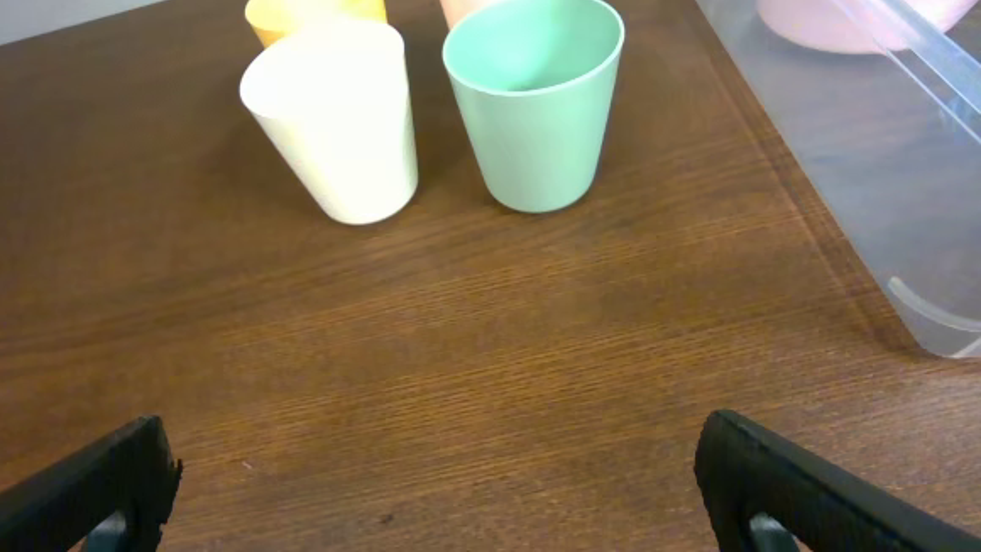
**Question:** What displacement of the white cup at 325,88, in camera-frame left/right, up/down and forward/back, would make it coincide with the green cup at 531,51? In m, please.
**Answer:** right 0.105 meters, up 0.016 meters, back 0.009 meters

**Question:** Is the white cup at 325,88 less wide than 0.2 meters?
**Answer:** yes

